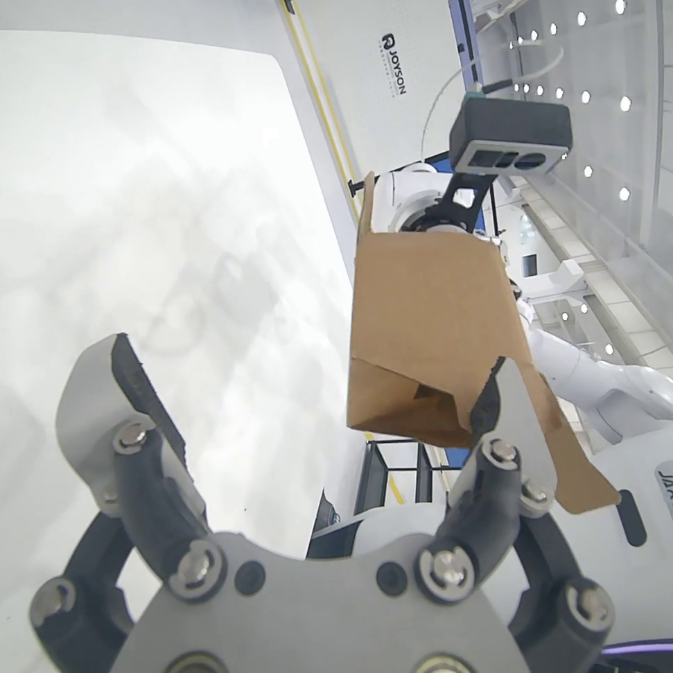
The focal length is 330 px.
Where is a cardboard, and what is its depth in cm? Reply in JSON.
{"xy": [436, 312], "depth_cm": 15.7}
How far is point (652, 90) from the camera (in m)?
3.482
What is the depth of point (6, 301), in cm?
18.1
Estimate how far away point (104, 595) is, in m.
0.067
